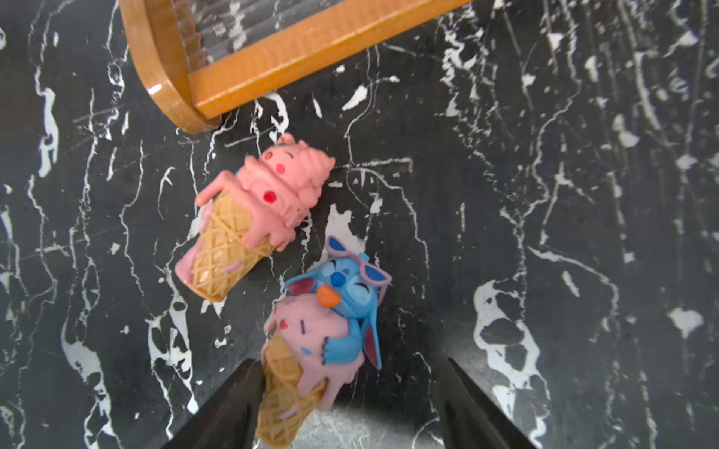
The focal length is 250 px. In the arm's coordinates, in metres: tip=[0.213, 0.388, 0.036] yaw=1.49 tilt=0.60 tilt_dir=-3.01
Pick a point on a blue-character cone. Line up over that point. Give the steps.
Blue-character cone: at (319, 334)
Spot straight below the gripper: (350, 370)
Offset right in the picture ≈ -0.009 m
Offset up in the picture ≈ 0.015 m
Picture right, in the arm's axes = (cos(yaw), sin(yaw)) = (cos(1.49), sin(1.49)) = (0.081, 0.997)
Picture up, in the arm's axes = (-sin(yaw), cos(yaw)) = (-0.997, 0.081)
Move = offset right × picture right + offset up × picture up = -0.009 × (0.081, 0.997) + 0.015 × (-0.997, 0.081) = (-0.016, -0.008) m
Goal = tip + move = (0.213, 0.388) + (-0.016, -0.008) = (0.197, 0.380) m
Length of the move = √((-0.016)² + (-0.008)²) = 0.018 m
Lined up to begin with (within 0.02 m)? 0.018 < 0.02, so yes
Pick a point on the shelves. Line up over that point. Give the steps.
Shelves: at (272, 54)
Spot straight below the gripper: (350, 370)
Offset right in the picture ≈ -0.036 m
Offset up in the picture ≈ 0.124 m
Picture right, in the arm's axes = (cos(yaw), sin(yaw)) = (cos(1.49), sin(1.49)) = (0.081, 0.997)
Picture up, in the arm's axes = (-sin(yaw), cos(yaw)) = (-0.997, 0.081)
Move = offset right × picture right + offset up × picture up = -0.036 × (0.081, 0.997) + 0.124 × (-0.997, 0.081) = (-0.127, -0.026) m
Goal = tip + move = (0.213, 0.388) + (-0.127, -0.026) = (0.086, 0.362) m
Length of the move = √((-0.127)² + (-0.026)²) = 0.130 m
Lined up to begin with (within 0.02 m)? 0.130 ≥ 0.02, so no
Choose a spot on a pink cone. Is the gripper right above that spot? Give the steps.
Pink cone: at (257, 218)
Spot straight below the gripper: (350, 370)
Offset right in the picture ≈ -0.035 m
Offset up in the picture ≈ 0.053 m
Picture right, in the arm's axes = (cos(yaw), sin(yaw)) = (cos(1.49), sin(1.49)) = (0.081, 0.997)
Picture up, in the arm's axes = (-sin(yaw), cos(yaw)) = (-0.997, 0.081)
Move = offset right × picture right + offset up × picture up = -0.035 × (0.081, 0.997) + 0.053 × (-0.997, 0.081) = (-0.056, -0.031) m
Goal = tip + move = (0.213, 0.388) + (-0.056, -0.031) = (0.157, 0.357) m
Length of the move = √((-0.056)² + (-0.031)²) = 0.064 m
Lined up (within 0.02 m)? 0.064 ≥ 0.02, so no
